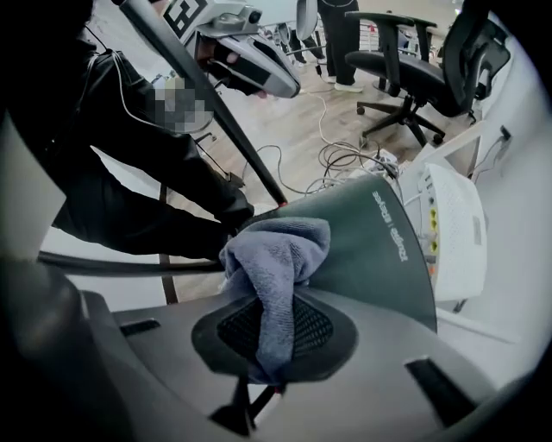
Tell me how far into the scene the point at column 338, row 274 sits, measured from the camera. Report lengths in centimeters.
10.2

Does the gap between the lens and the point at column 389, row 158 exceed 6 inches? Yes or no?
Yes

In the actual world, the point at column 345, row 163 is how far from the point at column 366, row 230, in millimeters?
654

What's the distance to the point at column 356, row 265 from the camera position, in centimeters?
10.0

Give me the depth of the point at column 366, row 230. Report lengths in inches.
4.1

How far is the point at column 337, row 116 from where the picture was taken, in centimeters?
75.4

